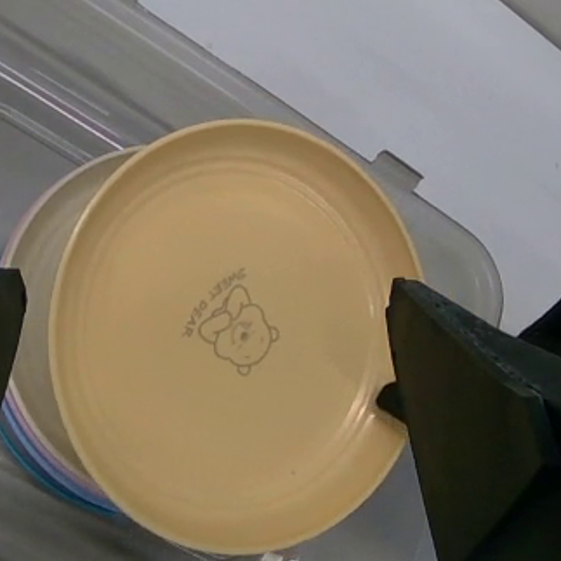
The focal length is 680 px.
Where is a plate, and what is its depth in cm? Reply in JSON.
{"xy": [245, 224], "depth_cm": 34.0}
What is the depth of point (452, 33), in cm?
65.1
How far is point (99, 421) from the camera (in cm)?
29.2
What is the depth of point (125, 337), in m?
0.30
